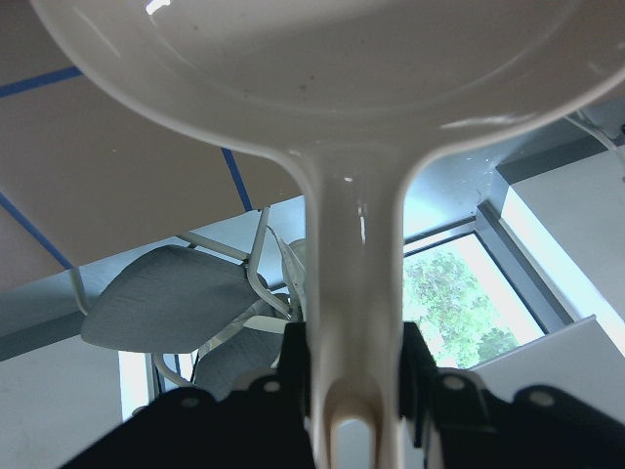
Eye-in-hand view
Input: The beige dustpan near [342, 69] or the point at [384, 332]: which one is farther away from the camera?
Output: My answer is the beige dustpan near [342, 69].
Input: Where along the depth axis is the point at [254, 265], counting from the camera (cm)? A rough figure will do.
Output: Estimated at 143 cm.
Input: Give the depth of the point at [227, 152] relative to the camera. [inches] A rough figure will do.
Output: I'd say 21 in.
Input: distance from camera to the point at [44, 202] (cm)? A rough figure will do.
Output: 50 cm from the camera.
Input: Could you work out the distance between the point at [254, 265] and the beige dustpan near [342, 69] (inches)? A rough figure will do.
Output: 50 in or so.
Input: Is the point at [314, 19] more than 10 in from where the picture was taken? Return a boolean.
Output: false
